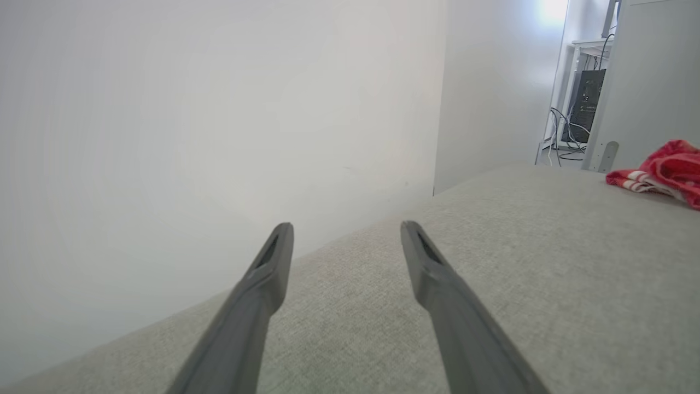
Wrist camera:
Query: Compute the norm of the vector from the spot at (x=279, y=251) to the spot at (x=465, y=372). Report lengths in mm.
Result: 60 millimeters
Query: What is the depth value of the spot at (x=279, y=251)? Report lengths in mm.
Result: 87 millimeters
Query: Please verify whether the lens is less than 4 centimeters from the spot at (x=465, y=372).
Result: No
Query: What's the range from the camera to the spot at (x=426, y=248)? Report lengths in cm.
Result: 8.7 centimeters
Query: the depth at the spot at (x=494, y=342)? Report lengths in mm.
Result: 58 millimeters
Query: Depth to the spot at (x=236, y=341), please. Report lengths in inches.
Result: 2.4 inches
